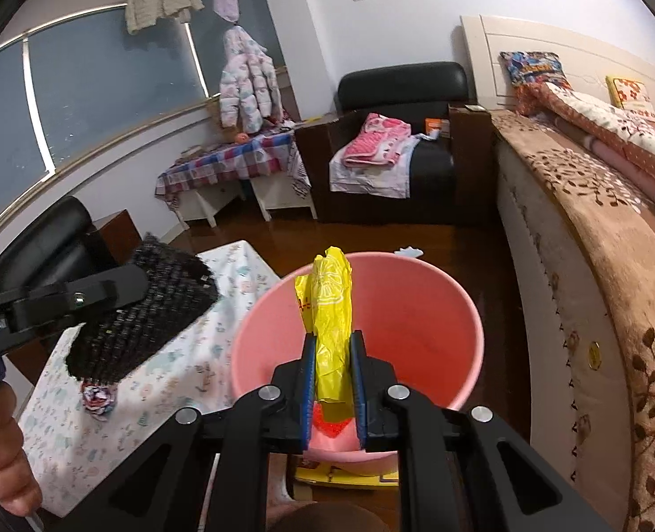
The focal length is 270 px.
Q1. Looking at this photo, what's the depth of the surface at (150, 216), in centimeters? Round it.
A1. 179 centimeters or so.

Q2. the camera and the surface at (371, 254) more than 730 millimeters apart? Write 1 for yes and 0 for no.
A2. 0

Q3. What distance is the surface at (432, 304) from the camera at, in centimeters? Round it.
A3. I'd estimate 28 centimeters.

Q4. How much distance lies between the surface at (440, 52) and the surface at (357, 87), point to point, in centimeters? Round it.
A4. That's roughly 61 centimeters.

